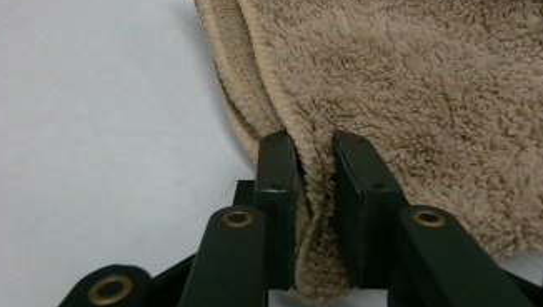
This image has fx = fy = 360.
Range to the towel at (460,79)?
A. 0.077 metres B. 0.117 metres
B

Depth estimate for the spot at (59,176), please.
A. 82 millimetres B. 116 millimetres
B

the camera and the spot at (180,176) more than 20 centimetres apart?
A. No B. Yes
A

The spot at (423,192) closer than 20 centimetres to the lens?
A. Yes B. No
A

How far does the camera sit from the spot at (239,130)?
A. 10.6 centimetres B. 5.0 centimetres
A

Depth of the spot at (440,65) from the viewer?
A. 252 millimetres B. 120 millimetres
B

